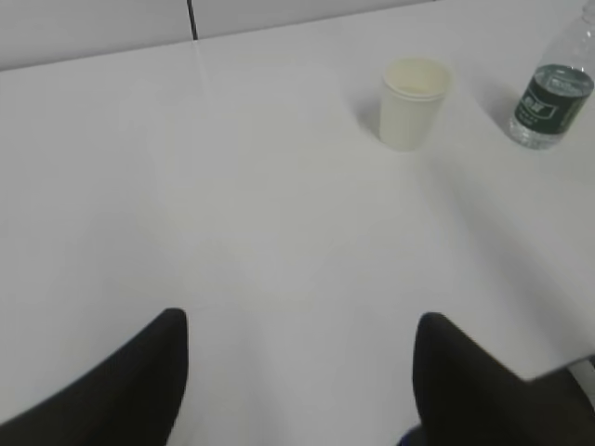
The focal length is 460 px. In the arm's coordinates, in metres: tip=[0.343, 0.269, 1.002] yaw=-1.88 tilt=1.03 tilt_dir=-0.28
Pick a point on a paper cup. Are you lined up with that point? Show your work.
Paper cup: pixel (414, 100)
Spot straight below the gripper: below the picture
Offset right in the picture ≈ 0.104 m
Offset up in the picture ≈ 0.319 m
Picture right, in the arm's axes = (cos(yaw), sin(yaw)) = (cos(-1.88), sin(-1.88)) = (-0.304, -0.953)
Picture up, in the arm's axes = (-sin(yaw), cos(yaw)) = (0.953, -0.304)
Move = offset right * picture right + offset up * picture up = 0.104 * (-0.304, -0.953) + 0.319 * (0.953, -0.304) = (0.272, -0.196) m
Goal = tip + move = (0.343, 0.269) + (0.272, -0.196) = (0.615, 0.073) m
Distance to move = sqrt(0.272^2 + (-0.196)^2) = 0.335 m
Lined up (within 0.02 m)? 0.335 >= 0.02, so no
